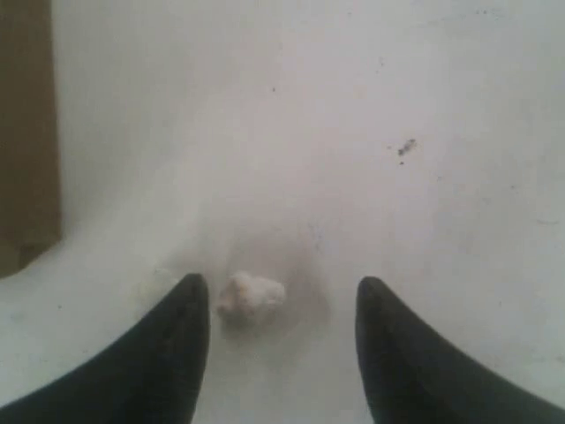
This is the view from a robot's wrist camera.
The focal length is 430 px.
Q1. narrower than 0.04m, the small white scrap near x=250, y=299? (Y/N)
A1. Y.

Q2. How far is the small white scrap near x=250, y=299 from where the picture was taken (meters)?
A2. 0.139m.

